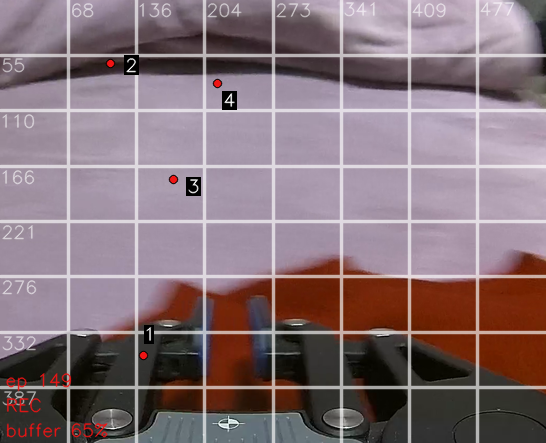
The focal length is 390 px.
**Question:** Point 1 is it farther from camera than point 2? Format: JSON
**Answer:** {"estimate": false}

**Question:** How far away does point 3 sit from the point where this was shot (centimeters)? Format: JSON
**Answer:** {"estimate_cm": 34.5}

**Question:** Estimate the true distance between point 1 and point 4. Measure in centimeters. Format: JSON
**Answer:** {"estimate_cm": 52.0}

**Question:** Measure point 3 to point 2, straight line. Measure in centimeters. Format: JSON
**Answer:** {"estimate_cm": 37.8}

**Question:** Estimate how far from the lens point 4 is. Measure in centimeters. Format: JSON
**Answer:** {"estimate_cm": 54.5}

